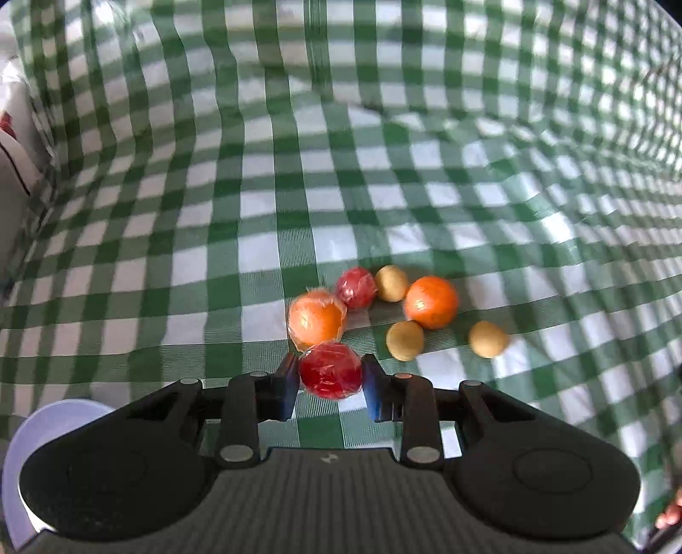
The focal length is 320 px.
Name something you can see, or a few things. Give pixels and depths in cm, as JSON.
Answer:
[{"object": "green checked cloth", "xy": [298, 170], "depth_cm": 30.2}, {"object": "red wrapped fruit", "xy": [330, 370], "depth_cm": 12.8}]

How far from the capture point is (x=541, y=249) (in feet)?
0.855

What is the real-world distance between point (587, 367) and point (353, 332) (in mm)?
213

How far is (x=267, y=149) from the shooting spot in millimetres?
316

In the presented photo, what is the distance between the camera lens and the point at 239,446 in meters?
0.062

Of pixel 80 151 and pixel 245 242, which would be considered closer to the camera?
pixel 245 242

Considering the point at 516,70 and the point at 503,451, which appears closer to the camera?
the point at 503,451

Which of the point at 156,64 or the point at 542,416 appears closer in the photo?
the point at 542,416

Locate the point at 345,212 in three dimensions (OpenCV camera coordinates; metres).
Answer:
(0.012, -0.063, 0.275)

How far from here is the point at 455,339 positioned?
219 millimetres

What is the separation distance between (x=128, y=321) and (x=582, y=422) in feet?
1.228

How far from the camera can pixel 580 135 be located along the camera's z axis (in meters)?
0.356

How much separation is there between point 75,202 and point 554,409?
531 mm

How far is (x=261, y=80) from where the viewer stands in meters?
0.306

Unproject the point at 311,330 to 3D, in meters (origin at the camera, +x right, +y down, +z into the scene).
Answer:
(-0.013, 0.029, 0.195)

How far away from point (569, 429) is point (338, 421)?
15.1cm

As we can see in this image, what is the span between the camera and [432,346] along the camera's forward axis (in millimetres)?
216

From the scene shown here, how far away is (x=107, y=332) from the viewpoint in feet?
0.676
